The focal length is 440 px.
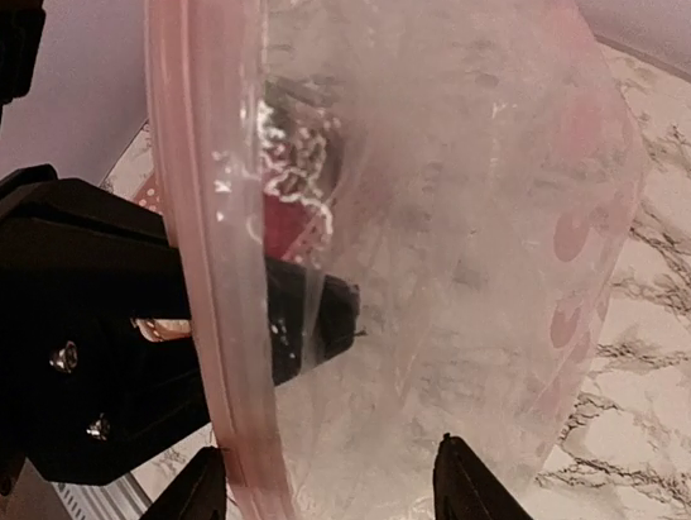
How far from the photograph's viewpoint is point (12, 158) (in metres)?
0.505

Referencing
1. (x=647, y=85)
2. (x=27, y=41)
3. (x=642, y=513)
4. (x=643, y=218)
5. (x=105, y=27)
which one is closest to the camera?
(x=27, y=41)

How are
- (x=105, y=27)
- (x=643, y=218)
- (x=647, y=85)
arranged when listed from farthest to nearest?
(x=105, y=27) > (x=647, y=85) > (x=643, y=218)

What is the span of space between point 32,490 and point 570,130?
0.807m

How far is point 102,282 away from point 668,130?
475 millimetres

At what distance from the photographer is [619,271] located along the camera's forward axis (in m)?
0.324

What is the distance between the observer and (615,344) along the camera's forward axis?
0.308m

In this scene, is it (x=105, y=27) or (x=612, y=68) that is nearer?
(x=612, y=68)

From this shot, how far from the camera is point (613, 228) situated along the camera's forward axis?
330mm

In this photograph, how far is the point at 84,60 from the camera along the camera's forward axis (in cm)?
52.8

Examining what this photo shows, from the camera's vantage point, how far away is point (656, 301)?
0.305 m

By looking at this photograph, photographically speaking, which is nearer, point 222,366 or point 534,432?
point 222,366

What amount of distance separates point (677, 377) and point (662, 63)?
0.333 metres

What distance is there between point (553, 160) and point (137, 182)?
0.529m

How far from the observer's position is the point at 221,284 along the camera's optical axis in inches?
3.16

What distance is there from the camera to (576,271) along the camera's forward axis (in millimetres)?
324

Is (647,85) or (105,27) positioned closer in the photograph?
(647,85)

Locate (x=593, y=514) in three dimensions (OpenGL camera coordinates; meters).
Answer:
(0.199, -0.202, -0.269)

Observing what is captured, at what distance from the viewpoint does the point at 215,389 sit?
8.5 cm

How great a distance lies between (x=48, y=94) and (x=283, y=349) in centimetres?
64.9

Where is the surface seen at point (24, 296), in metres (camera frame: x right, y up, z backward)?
(-0.057, -0.007, -0.063)

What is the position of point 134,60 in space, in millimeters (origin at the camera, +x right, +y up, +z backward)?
(-338, 322, -595)

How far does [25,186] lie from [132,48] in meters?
0.641
